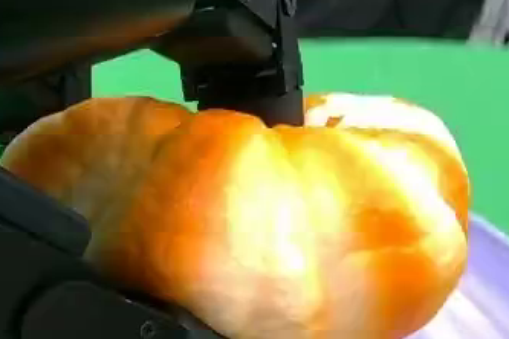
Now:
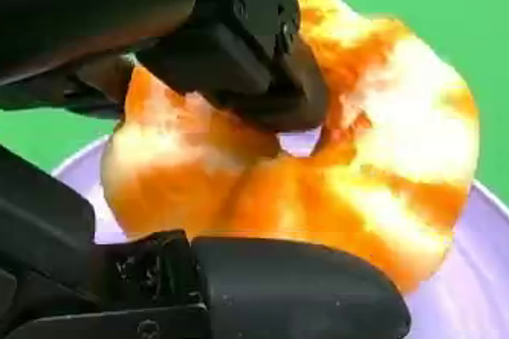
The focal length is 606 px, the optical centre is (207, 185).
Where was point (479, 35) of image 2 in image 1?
out of view
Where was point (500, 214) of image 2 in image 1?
out of view
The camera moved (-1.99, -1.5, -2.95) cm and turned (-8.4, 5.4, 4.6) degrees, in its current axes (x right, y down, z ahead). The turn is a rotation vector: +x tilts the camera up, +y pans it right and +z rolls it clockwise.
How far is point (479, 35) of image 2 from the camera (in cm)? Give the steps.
Same point in image 1: out of view, so can't triangulate
Depth by eye ≈ 42.0 cm
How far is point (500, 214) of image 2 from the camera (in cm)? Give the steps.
Same point in image 1: out of view, so can't triangulate
Depth by eye ≈ 23.9 cm
